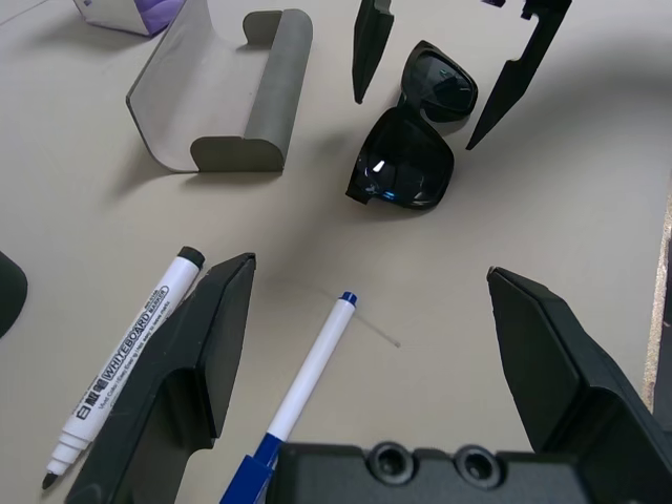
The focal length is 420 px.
Which is closer to the camera if you compare the surface at (27,143) and the surface at (233,315)?
Answer: The surface at (233,315)
What's the z-distance of the surface at (540,387) from the camera?
Answer: 9.1 centimetres
How far is the surface at (147,394) from where the picture was taken?
Answer: 7.4 centimetres
How far from the surface at (540,387) is the surface at (540,341)?
Answer: 1.0 centimetres
Which one is less deep in the scene, the surface at (524,122) or the surface at (540,341)?
Answer: The surface at (540,341)
Is the gap between the camera and the surface at (609,212) smaller than 10 centimetres?
Answer: No
Length of the straight line joining the surface at (233,315) and the surface at (147,394)?
Answer: 3.5 centimetres
